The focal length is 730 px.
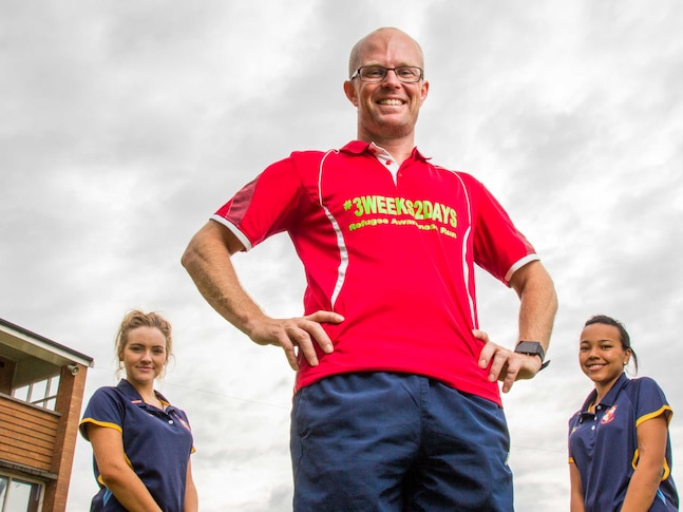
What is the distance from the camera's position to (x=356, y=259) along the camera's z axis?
96.4 inches

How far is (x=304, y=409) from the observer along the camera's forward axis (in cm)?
223

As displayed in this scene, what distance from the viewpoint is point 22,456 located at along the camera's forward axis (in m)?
15.1

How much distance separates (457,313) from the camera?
2437mm

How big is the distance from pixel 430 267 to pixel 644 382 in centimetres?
236

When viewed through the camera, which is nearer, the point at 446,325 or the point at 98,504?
the point at 446,325

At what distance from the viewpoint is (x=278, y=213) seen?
2646 millimetres

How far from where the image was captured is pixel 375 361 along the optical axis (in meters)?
2.22

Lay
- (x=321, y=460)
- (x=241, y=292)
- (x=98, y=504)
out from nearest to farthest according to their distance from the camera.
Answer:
1. (x=321, y=460)
2. (x=241, y=292)
3. (x=98, y=504)

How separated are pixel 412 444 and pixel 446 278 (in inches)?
24.4

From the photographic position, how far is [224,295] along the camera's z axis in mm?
2466

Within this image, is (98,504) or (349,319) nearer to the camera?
(349,319)

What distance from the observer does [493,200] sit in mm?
3011

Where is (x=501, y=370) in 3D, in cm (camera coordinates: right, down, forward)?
(54, 38, 241)

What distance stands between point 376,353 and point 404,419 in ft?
0.75

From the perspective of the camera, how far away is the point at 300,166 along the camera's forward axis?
108 inches

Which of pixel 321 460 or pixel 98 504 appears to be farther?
pixel 98 504

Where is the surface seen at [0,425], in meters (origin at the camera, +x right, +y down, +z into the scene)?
(-6.77, 3.38, 14.88)

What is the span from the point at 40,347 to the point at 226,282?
50.1 ft

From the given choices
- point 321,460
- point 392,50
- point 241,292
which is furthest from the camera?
point 392,50

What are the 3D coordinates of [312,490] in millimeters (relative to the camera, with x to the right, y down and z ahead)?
(-80, 666, 2073)

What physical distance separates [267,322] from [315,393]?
0.27 m

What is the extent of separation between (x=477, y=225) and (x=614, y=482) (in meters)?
1.91
